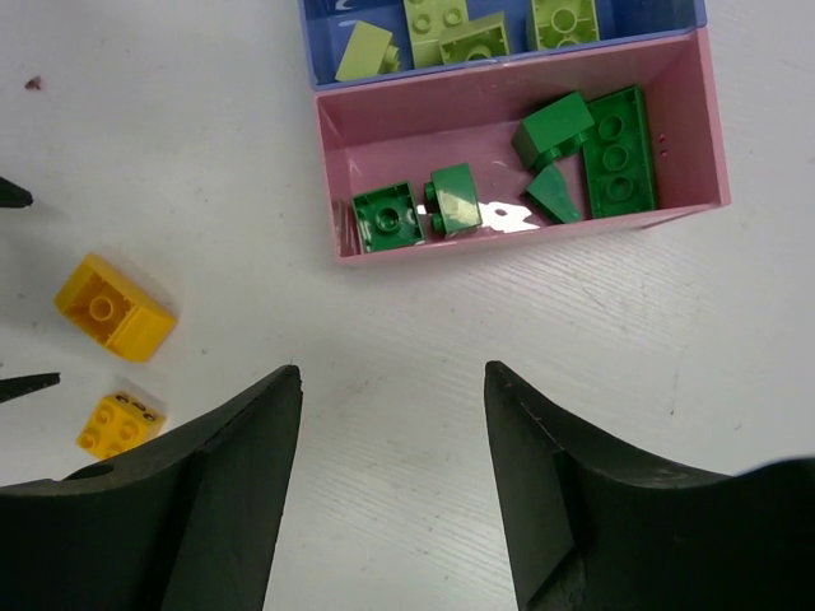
Moving the green brick @ 618,158 over to the pink tray @ 391,133 requires a horizontal shift in the frame to the left.
To place the orange-yellow lego @ 125,321 at the pink tray @ 391,133, the robot would have to move it horizontally to the right in the image.
Looking at the image, the pink tray @ 391,133 is positioned relative to the orange-yellow lego @ 125,321 in this vertical direction: up.
In this shot, the vertical image direction of the orange-yellow lego @ 125,321 with respect to the green brick @ 618,158 is down.
